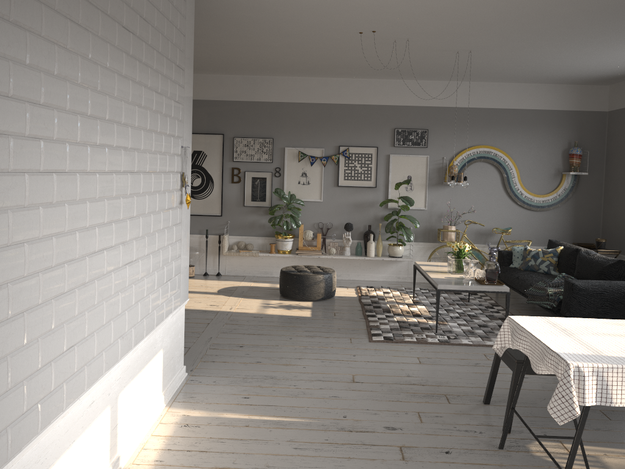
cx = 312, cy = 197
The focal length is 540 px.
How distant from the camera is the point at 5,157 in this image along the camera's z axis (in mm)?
1715

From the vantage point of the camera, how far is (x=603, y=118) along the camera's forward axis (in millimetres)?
7933

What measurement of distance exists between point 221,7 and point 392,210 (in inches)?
170

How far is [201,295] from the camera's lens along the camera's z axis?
677 cm

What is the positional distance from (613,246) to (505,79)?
2.83 meters

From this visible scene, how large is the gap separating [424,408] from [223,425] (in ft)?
4.48

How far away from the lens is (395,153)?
8035mm

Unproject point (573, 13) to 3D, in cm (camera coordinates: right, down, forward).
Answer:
(221, -155, 457)

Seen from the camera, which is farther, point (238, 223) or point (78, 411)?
point (238, 223)

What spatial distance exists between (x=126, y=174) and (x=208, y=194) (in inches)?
212

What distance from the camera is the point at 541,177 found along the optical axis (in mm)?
7996

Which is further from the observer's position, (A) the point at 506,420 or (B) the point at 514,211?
(B) the point at 514,211

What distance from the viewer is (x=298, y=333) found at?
531 centimetres

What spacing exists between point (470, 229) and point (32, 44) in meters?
7.11

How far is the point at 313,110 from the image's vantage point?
8038mm

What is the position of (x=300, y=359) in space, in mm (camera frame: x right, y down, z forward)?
(-101, 1372, 4583)

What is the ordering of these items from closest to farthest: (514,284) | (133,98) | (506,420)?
(133,98) < (506,420) < (514,284)

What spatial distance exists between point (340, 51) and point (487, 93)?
2.83 metres

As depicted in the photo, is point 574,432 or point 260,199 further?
point 260,199

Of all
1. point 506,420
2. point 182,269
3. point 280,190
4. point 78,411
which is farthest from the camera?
point 280,190

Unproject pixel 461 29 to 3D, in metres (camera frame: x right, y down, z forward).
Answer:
(1.42, -1.61, 5.15)

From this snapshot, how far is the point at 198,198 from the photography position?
8117mm

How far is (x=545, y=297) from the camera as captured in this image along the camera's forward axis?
570 cm
